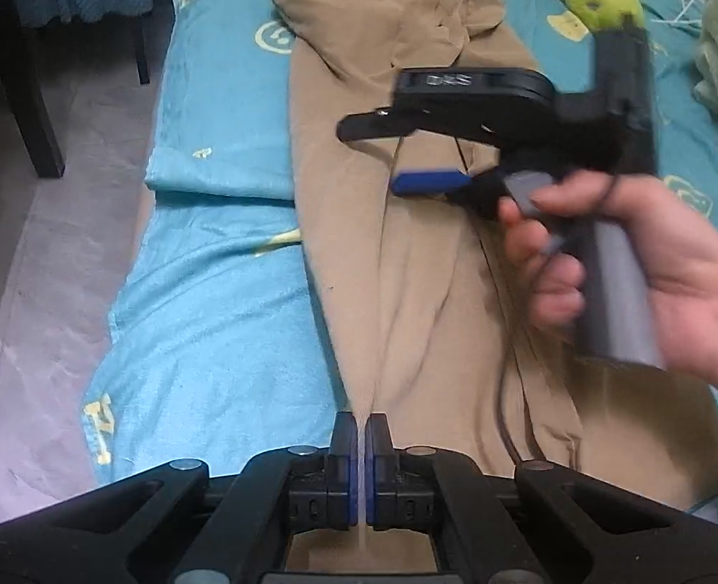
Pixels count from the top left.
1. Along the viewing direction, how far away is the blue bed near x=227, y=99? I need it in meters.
0.444 meters.
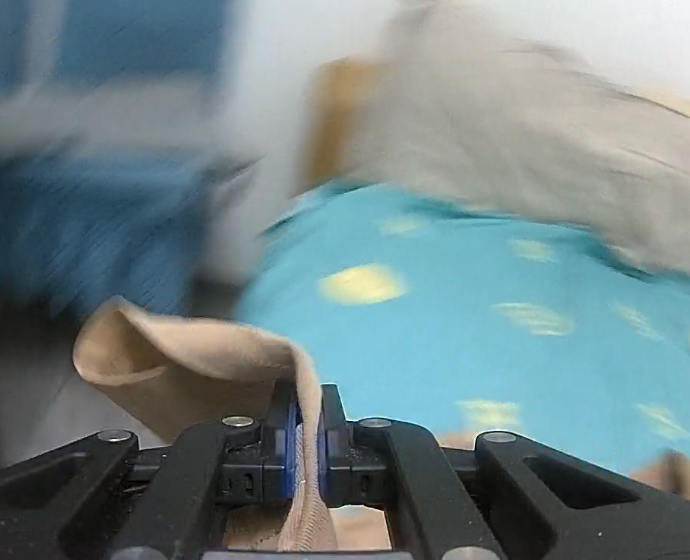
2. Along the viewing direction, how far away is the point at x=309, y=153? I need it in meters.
0.868 meters.
